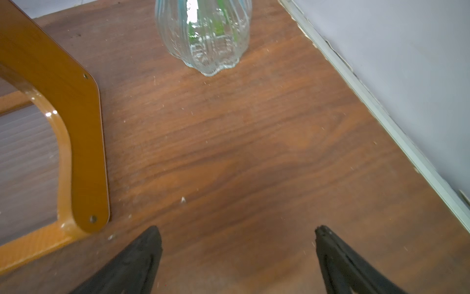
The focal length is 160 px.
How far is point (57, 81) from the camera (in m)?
0.158
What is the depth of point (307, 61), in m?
0.226
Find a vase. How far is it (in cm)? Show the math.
Pixel: (203, 28)
Edge pixels: (161, 38), (249, 38)
Apparent size = 249 - 161 = 88 px
Actual size ≈ 10.3 cm
Depth = focal length · actual size / apparent size = 160 · 10.3 / 88 = 18.7 cm
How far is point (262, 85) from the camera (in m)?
0.214
